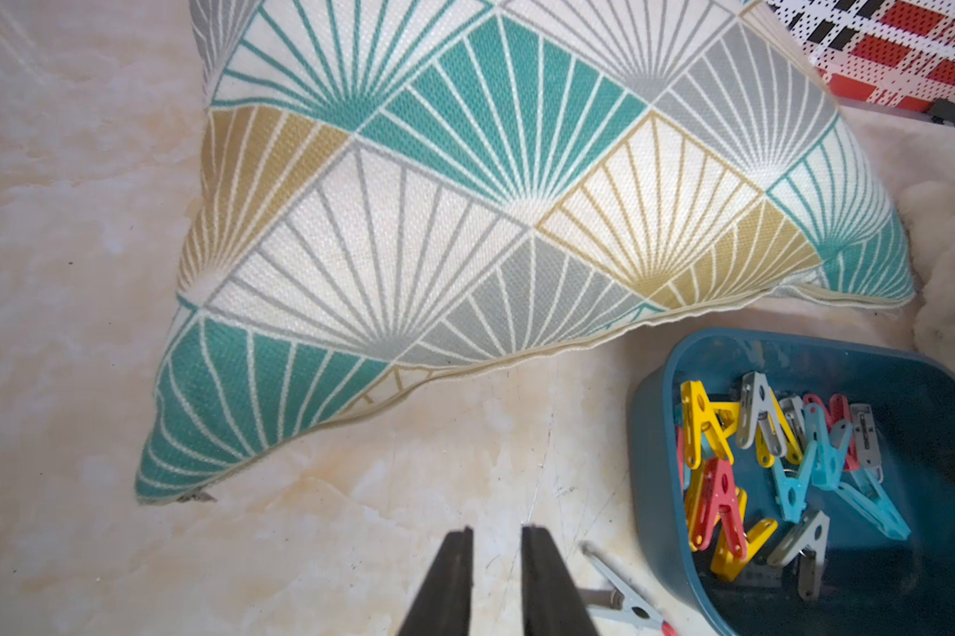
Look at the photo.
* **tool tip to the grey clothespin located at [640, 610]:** 191 mm.
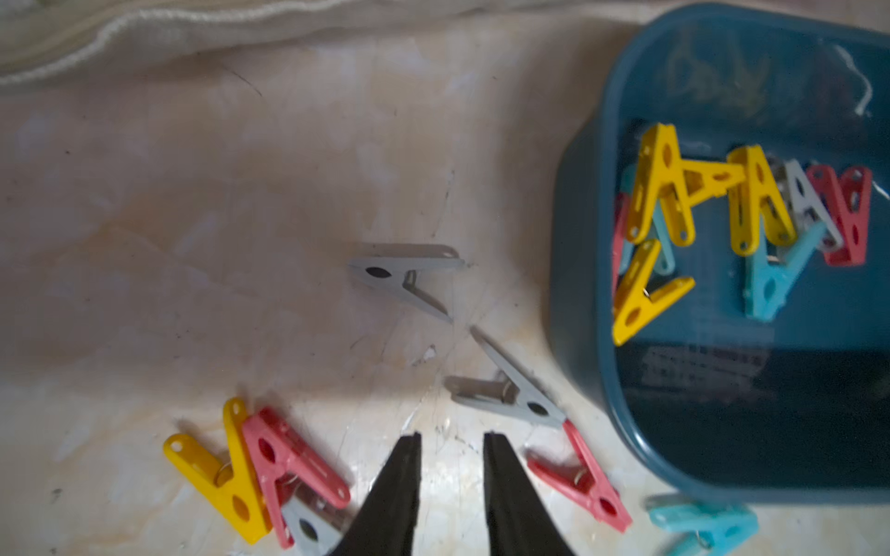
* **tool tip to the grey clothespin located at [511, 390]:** 66 mm.
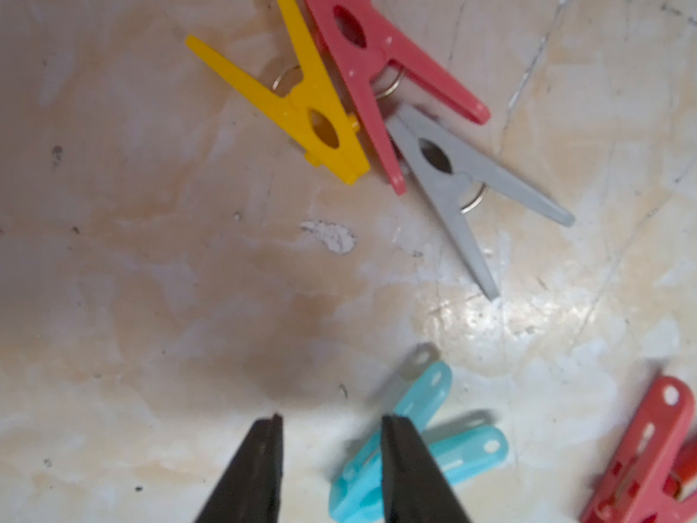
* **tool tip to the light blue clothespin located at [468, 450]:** 55 mm.
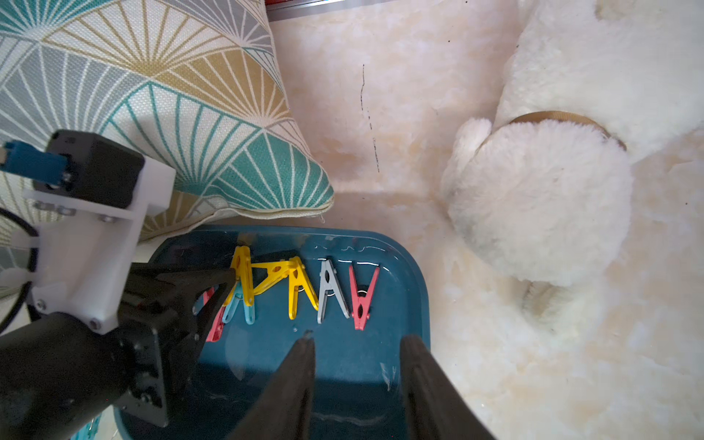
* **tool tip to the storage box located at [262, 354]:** 192 mm.
